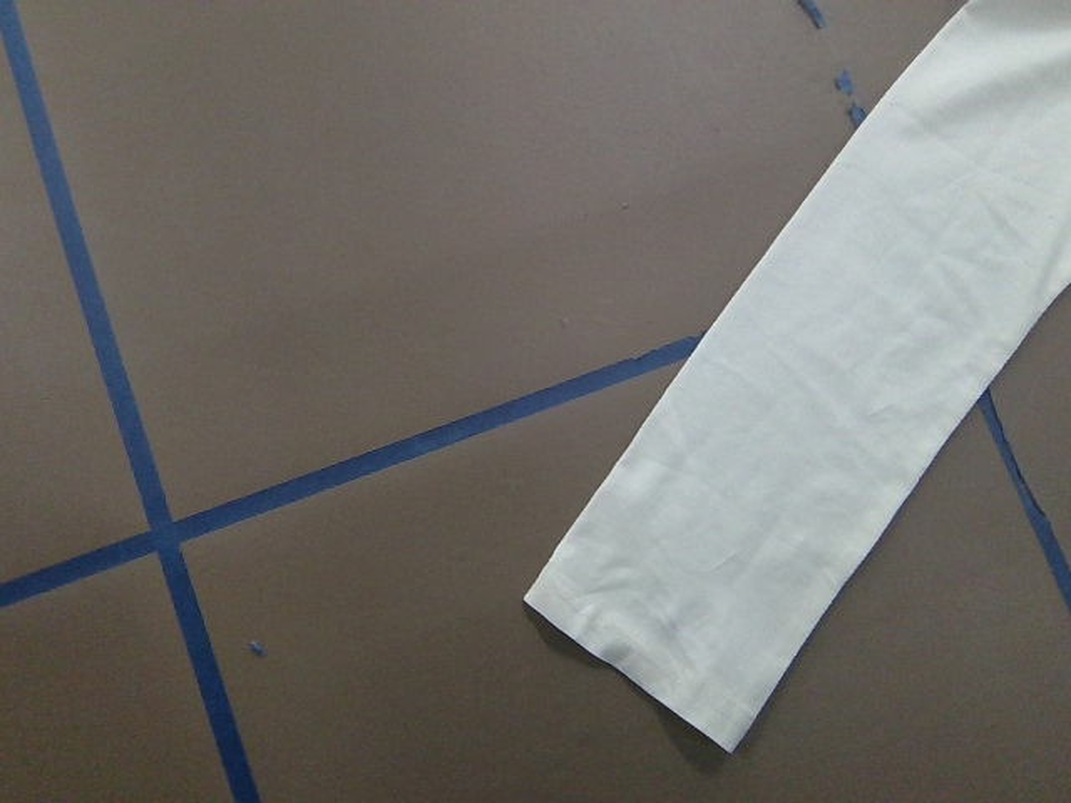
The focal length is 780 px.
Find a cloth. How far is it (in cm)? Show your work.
Position in the image: (782, 450)
Edges: (753, 271), (960, 420)
Size in pixels = sqrt((960 - 753)^2 + (420 - 271)^2) = 255 px
True size ≈ 12.9 cm
Depth = focal length * true size / size in pixels = 780 * 12.9 / 255 = 39.5 cm
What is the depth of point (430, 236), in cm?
38.2
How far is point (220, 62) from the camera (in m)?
0.39
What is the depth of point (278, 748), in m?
0.34
